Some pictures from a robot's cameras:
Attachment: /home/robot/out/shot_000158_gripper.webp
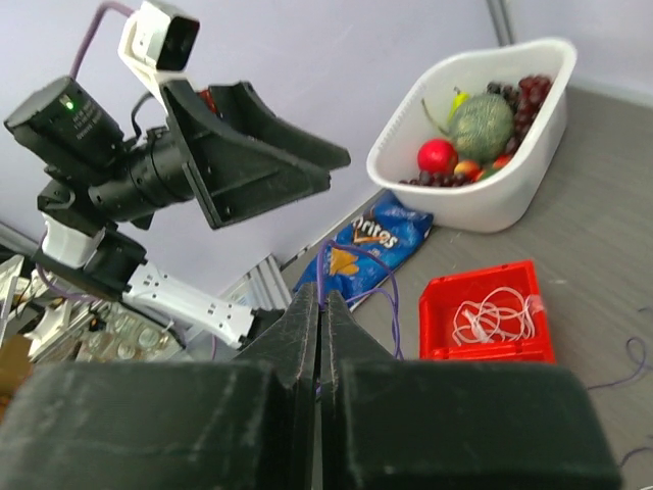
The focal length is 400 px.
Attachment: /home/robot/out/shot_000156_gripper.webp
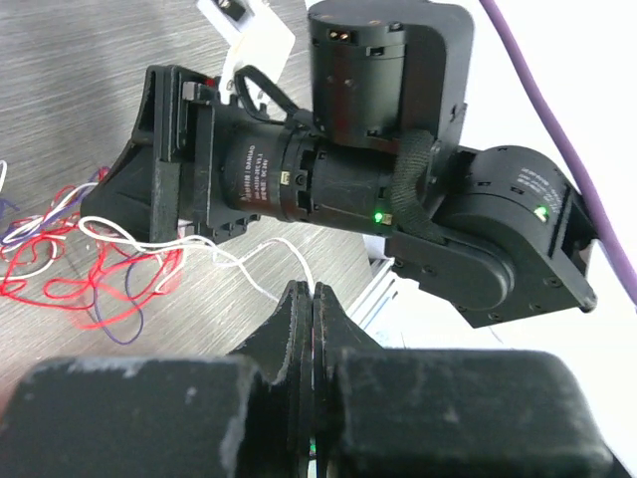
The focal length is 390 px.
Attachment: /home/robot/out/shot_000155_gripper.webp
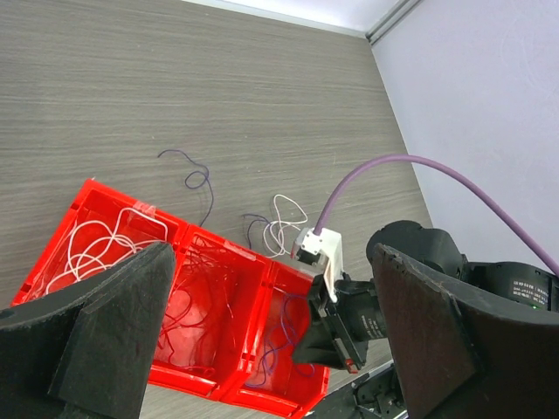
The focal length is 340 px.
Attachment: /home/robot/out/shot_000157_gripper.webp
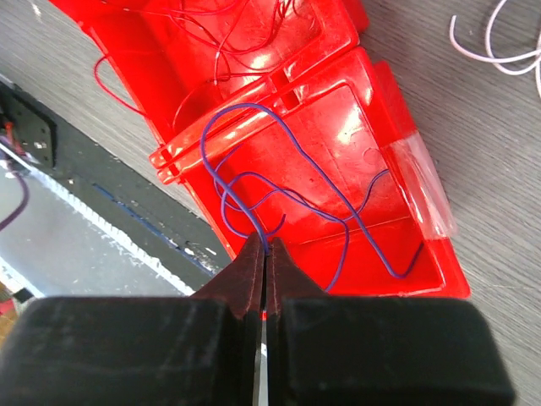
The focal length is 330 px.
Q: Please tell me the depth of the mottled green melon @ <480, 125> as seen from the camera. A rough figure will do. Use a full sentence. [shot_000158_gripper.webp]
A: The picture puts the mottled green melon @ <480, 125> at a depth of 69 cm.
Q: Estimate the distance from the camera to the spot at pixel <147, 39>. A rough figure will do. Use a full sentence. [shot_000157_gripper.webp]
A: The depth of the spot at pixel <147, 39> is 25 cm.
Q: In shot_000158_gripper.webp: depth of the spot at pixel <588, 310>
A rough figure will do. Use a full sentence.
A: From where the picture was taken, the spot at pixel <588, 310> is about 53 cm away.
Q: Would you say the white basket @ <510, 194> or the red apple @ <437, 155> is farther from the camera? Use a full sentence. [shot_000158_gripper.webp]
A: Measured from the camera, the farther of the white basket @ <510, 194> and the red apple @ <437, 155> is the red apple.
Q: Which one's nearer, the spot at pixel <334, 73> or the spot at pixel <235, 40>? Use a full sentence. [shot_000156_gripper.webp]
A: Depth-wise, of the spot at pixel <334, 73> and the spot at pixel <235, 40>, the nearer is the spot at pixel <334, 73>.
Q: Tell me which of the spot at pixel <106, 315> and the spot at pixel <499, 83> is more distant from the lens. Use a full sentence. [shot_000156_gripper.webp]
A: Of the pair the spot at pixel <106, 315> and the spot at pixel <499, 83>, the one farther out is the spot at pixel <499, 83>.
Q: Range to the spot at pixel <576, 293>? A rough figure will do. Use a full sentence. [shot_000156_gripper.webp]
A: The z-distance from the camera to the spot at pixel <576, 293> is 16 cm.
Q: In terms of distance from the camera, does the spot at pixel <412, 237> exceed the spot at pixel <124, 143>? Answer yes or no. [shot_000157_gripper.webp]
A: no
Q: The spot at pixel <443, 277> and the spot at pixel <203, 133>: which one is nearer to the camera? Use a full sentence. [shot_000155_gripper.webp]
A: Weighing the spot at pixel <443, 277> against the spot at pixel <203, 133> for camera distance, the nearer is the spot at pixel <443, 277>.
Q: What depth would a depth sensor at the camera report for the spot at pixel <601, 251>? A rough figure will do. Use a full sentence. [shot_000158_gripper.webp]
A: The camera is separated from the spot at pixel <601, 251> by 56 cm.
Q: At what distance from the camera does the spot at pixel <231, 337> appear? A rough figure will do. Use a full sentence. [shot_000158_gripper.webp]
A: The depth at the spot at pixel <231, 337> is 61 cm.
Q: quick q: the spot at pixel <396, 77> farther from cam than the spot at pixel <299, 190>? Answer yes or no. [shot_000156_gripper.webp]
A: no
